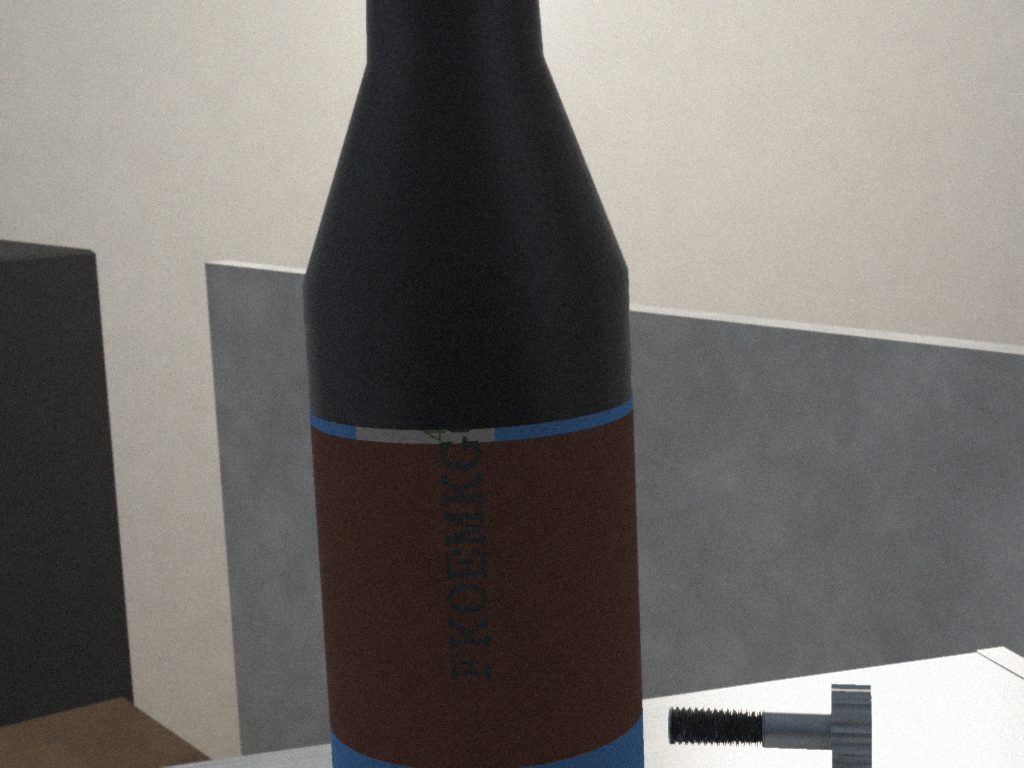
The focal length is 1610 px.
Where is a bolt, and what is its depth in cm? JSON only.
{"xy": [788, 727], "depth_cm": 40.0}
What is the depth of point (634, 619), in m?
0.298
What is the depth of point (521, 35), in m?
0.280
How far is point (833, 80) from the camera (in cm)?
325.4
